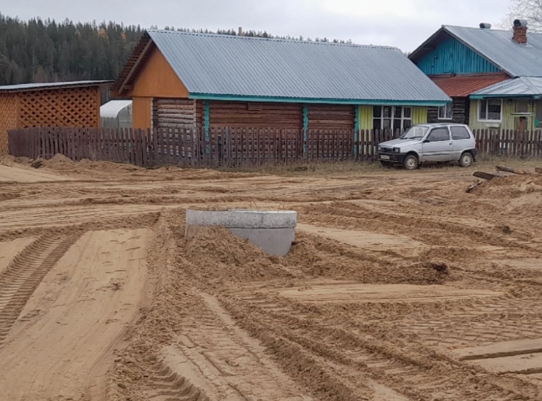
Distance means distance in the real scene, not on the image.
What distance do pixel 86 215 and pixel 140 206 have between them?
1.61 m

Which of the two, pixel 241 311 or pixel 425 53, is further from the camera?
pixel 425 53

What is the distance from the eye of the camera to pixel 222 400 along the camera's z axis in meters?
5.15

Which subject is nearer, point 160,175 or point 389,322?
point 389,322

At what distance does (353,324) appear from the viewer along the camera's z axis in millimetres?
7180

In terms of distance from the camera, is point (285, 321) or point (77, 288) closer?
point (285, 321)

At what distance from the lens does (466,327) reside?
23.4 feet

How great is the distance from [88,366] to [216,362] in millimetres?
960

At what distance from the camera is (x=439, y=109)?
121 ft

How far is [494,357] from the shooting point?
20.2 feet

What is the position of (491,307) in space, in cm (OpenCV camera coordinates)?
(217, 106, 793)

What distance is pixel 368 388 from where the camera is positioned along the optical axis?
211 inches

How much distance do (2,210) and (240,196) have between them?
208 inches

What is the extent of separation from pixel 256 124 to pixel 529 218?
16.3 metres

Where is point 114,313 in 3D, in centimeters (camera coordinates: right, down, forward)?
(-149, 109, 768)

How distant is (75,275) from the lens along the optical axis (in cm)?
937

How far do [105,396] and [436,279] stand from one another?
4.99 metres

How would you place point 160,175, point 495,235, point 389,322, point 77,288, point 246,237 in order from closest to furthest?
point 389,322 → point 77,288 → point 246,237 → point 495,235 → point 160,175

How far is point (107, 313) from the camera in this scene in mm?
7683

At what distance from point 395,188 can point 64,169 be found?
10230mm

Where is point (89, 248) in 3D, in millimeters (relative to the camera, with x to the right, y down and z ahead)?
(-2509, 665, 11126)

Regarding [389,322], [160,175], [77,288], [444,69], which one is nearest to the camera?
[389,322]

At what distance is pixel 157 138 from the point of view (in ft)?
84.4
